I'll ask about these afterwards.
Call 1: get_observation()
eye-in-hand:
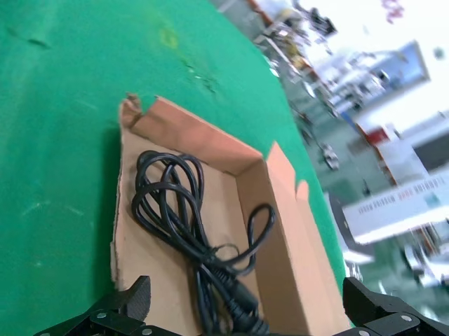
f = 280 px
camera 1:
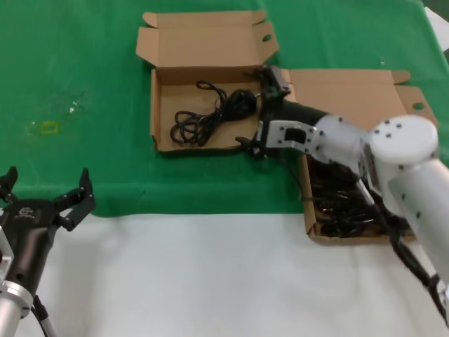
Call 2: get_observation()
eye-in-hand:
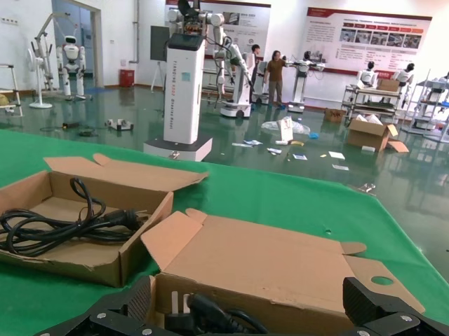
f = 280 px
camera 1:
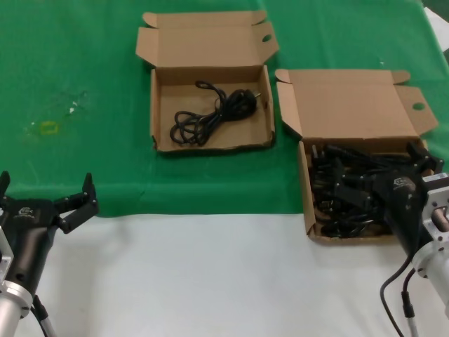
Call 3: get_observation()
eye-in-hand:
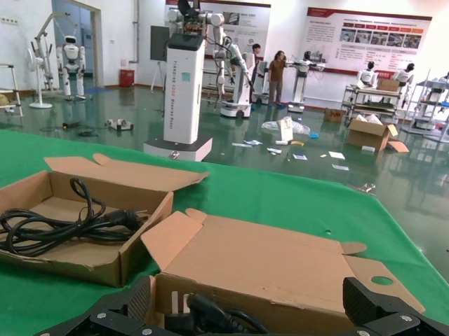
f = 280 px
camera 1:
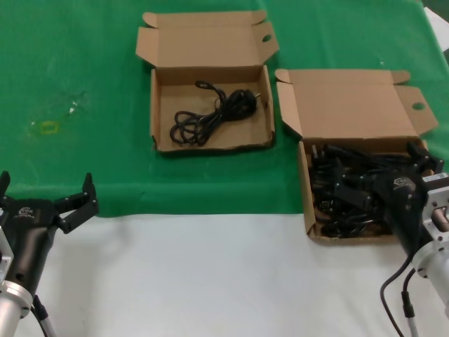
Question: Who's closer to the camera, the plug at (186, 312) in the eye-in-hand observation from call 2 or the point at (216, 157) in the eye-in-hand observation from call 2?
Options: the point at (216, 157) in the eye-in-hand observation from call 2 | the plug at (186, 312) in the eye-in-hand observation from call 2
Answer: the plug at (186, 312) in the eye-in-hand observation from call 2

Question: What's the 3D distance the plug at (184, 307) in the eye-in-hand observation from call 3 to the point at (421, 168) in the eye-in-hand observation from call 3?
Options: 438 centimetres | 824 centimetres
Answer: 438 centimetres

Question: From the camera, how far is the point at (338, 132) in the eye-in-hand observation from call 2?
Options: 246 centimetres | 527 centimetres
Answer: 527 centimetres

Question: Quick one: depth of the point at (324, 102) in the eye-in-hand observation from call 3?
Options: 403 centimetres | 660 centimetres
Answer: 660 centimetres

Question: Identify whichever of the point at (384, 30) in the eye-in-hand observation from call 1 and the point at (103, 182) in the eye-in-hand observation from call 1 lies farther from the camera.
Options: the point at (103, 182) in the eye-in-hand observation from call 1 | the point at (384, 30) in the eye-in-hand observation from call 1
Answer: the point at (384, 30) in the eye-in-hand observation from call 1

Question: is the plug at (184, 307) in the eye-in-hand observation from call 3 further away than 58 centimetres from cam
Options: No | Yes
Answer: No

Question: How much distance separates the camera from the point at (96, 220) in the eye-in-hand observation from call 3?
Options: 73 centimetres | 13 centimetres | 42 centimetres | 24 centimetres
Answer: 42 centimetres

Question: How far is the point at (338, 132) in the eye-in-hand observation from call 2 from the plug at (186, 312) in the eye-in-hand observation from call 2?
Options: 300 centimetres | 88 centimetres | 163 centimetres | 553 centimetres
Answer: 553 centimetres

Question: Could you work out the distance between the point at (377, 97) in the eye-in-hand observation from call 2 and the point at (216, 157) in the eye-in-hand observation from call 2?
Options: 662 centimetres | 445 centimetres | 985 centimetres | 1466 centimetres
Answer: 445 centimetres

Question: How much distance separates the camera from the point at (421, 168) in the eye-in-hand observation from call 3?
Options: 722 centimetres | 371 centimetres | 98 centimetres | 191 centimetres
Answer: 371 centimetres

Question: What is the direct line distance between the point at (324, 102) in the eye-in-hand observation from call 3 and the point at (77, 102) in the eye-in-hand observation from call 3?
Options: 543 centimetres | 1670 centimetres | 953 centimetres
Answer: 543 centimetres

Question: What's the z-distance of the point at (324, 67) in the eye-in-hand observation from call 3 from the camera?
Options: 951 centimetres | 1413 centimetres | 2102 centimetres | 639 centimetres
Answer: 639 centimetres

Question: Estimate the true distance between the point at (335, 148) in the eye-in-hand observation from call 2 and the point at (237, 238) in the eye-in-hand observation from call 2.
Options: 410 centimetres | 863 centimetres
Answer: 410 centimetres

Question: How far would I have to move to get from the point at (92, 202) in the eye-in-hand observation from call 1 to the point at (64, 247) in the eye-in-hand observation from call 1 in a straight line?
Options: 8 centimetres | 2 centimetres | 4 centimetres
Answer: 4 centimetres

